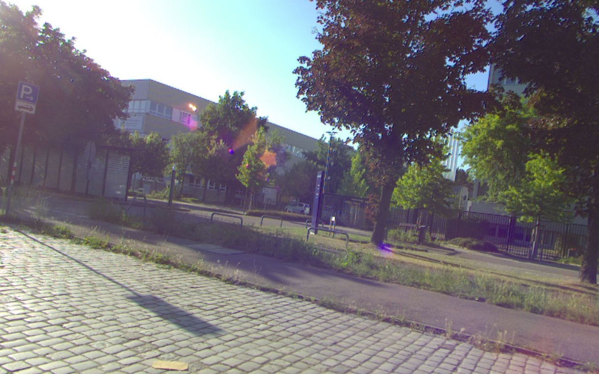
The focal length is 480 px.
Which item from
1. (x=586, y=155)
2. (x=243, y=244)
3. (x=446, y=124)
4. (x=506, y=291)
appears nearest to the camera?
(x=506, y=291)

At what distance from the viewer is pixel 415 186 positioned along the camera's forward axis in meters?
31.0

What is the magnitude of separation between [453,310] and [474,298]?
1.31m

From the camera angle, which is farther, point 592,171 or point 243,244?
point 592,171

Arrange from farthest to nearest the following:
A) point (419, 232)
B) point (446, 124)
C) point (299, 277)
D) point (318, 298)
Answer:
point (419, 232) → point (446, 124) → point (299, 277) → point (318, 298)

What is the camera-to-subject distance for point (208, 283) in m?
7.67

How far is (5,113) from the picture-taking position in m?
27.2

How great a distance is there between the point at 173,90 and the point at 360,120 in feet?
219

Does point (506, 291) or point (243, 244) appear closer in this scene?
point (506, 291)

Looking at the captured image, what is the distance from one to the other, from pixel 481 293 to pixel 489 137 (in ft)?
121

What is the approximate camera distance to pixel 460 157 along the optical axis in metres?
43.2

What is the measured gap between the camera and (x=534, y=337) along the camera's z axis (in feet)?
20.5

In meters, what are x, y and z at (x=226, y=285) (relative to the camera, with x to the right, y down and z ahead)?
(-1.17, 1.53, 7.67)

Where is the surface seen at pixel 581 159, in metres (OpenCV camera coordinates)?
(8.17, -0.76, 13.93)

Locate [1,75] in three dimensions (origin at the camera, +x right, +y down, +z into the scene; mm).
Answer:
(-15744, -5623, 26015)

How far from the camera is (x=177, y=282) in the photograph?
24.6 ft

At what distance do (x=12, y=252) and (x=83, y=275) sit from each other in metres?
2.03

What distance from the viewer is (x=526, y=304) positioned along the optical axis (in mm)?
8178

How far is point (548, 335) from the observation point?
6.37 metres

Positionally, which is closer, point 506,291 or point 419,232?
point 506,291

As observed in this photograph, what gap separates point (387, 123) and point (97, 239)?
1120 cm

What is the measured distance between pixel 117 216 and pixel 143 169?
104ft

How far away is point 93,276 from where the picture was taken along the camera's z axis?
7165mm
